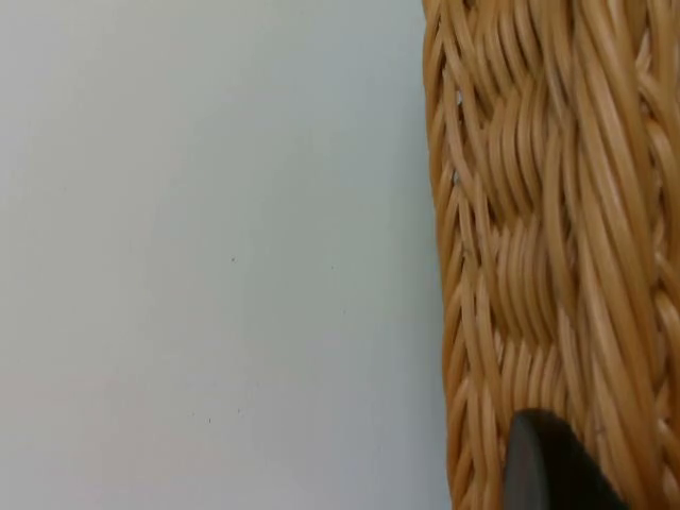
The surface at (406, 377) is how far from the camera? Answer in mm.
302
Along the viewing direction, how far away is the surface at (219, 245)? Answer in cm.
26.2
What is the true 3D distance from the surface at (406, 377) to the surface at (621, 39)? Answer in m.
0.215
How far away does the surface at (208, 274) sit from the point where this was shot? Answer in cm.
25.7
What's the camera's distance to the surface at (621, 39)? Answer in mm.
106
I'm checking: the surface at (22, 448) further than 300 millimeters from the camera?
No
